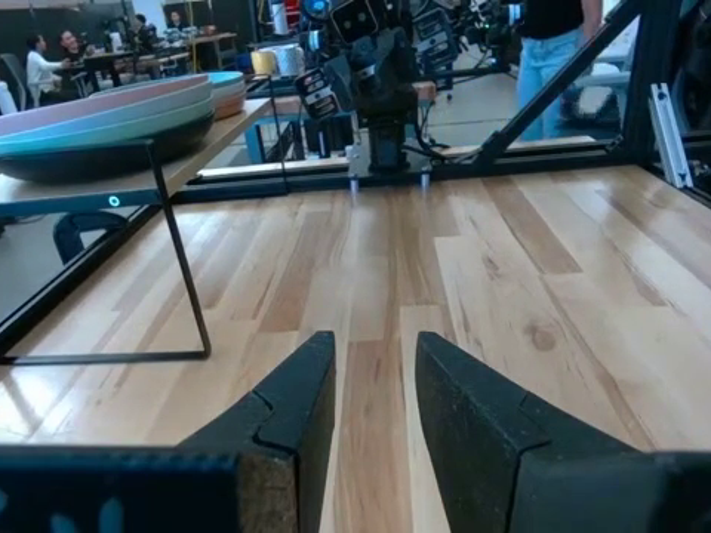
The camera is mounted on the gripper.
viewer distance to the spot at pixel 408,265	51.1 cm
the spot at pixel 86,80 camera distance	409.0 cm
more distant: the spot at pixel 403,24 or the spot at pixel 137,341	the spot at pixel 403,24
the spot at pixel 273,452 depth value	5.6 cm
